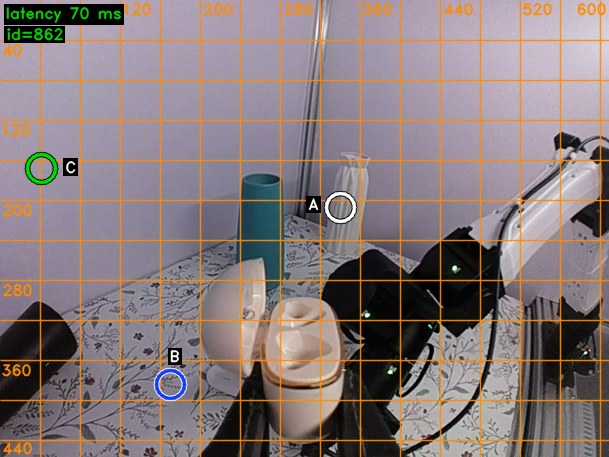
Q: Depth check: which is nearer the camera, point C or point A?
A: point C
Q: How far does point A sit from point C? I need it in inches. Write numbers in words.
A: twenty-four inches
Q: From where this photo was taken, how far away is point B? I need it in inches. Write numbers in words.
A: fifteen inches
